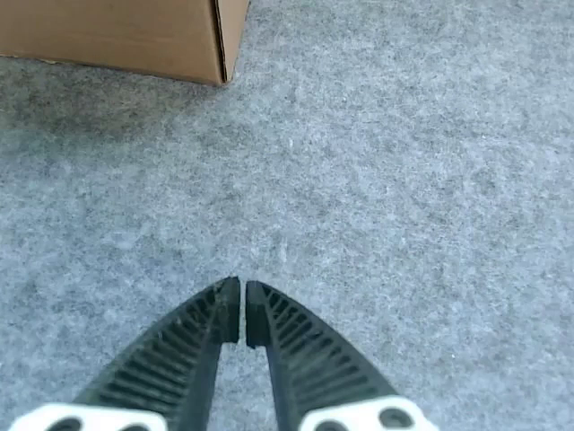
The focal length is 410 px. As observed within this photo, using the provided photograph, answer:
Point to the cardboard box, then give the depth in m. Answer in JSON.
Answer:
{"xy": [117, 40], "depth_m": 0.166}

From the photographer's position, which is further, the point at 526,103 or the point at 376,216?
the point at 526,103

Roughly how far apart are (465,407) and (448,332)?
0.088ft

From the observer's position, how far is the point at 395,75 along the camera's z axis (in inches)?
7.77

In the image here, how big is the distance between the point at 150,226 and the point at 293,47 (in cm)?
11.0

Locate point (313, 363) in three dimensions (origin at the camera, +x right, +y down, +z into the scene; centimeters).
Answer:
(0.7, 3.5, 9.3)

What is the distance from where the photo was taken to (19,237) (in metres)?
0.161

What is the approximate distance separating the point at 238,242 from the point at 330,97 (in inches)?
3.23

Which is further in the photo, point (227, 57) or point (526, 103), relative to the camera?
point (526, 103)

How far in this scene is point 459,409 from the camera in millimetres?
152

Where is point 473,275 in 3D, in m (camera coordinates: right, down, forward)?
(0.079, 0.026, 0.167)

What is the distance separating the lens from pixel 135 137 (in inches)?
7.02

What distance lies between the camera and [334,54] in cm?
20.0

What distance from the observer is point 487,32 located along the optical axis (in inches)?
8.18

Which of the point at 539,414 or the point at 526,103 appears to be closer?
the point at 539,414

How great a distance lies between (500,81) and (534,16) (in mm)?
49

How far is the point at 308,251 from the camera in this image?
166 mm

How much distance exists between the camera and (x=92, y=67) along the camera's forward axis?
18.9 cm
